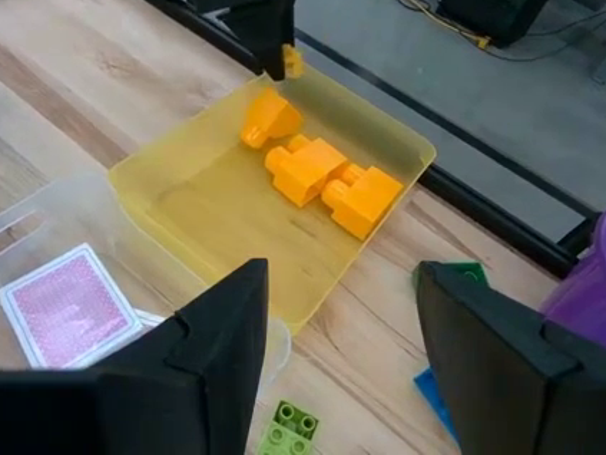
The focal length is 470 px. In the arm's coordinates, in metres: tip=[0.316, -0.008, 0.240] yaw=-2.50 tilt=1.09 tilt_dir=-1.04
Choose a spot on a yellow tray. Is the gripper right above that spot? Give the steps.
Yellow tray: pixel (201, 197)
Spot straight below the gripper: below the image
Gap right in the image: about -0.056 m
Gap up in the image: about 0.230 m
Image right, in the arm's axes = (cos(yaw), sin(yaw)) = (cos(-2.50), sin(-2.50)) = (-0.801, -0.598)
Image up, in the arm's axes = (-sin(yaw), cos(yaw)) = (0.598, -0.801)
Move = gap right * image right + gap up * image up = -0.056 * (-0.801, -0.598) + 0.230 * (0.598, -0.801) = (0.182, -0.151) m
Target = tip + move = (0.316, -0.008) + (0.182, -0.151) = (0.498, -0.159) m
Distance to move = sqrt(0.182^2 + (-0.151)^2) = 0.236 m
Lined up (within 0.02 m)? 0.236 >= 0.02, so no
